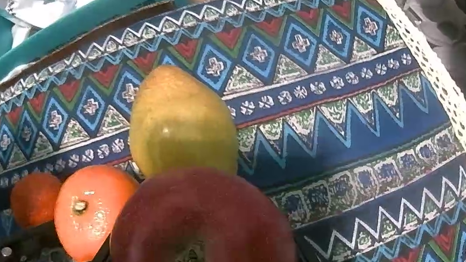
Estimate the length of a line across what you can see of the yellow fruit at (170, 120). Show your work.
Physical span ≈ 5.5 cm
Endpoints: (130, 123), (231, 117)
Apparent span = √((231 - 130)² + (123 - 117)²) = 101 px
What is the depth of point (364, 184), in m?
0.155
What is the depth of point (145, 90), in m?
0.140
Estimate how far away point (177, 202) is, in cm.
7.7
